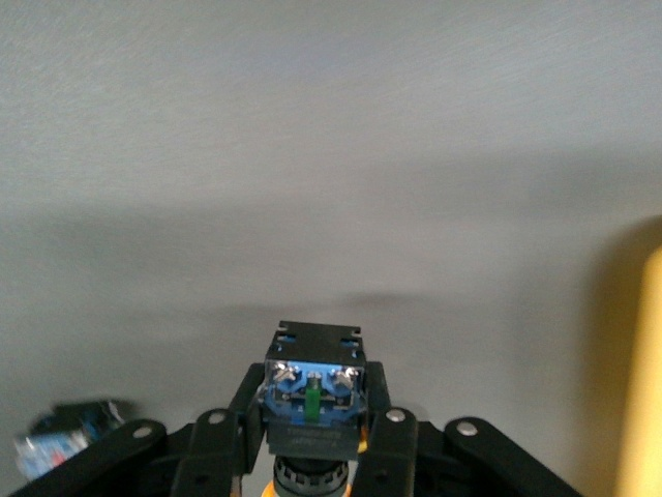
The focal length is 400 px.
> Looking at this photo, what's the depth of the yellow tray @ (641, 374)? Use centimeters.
About 20.1 cm
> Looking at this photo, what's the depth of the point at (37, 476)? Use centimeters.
About 20.2 cm
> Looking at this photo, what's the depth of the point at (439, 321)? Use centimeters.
About 21.7 cm
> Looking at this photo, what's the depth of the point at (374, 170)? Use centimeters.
About 19.2 cm
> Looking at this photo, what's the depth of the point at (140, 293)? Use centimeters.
About 20.5 cm
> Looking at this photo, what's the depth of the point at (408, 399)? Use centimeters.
About 23.1 cm
